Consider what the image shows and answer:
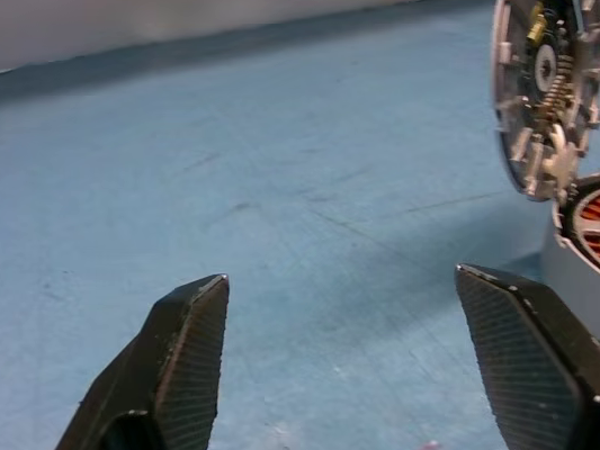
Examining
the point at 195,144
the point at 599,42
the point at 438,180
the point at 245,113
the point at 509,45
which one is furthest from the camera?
the point at 245,113

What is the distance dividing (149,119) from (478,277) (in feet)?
0.97

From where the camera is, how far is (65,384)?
15.4 centimetres

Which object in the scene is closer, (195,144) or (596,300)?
(596,300)

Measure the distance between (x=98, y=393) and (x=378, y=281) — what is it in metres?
0.13

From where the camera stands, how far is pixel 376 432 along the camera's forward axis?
0.13 m

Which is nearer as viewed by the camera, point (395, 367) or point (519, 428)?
point (519, 428)

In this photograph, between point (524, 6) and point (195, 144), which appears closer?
point (524, 6)

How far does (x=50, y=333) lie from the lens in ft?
0.56

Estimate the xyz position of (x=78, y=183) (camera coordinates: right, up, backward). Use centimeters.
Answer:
(-13.0, 2.4, -25.8)

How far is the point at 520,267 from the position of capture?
0.18 meters

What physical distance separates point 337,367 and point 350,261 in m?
0.05

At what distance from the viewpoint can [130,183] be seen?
0.25 meters

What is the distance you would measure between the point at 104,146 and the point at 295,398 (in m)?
0.23

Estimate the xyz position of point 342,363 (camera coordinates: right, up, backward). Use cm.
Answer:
(1.5, -4.7, -14.9)

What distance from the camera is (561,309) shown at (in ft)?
0.25

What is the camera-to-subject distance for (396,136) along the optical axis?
283 millimetres

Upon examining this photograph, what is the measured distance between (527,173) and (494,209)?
2.76 inches

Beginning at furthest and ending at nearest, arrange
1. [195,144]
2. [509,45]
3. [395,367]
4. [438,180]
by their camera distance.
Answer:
[195,144] → [438,180] → [395,367] → [509,45]

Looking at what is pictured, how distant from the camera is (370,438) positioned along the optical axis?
0.13 metres

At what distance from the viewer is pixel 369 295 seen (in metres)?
0.17

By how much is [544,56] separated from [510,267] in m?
0.08

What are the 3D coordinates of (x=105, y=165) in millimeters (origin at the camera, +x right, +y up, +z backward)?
(-121, 37, -274)
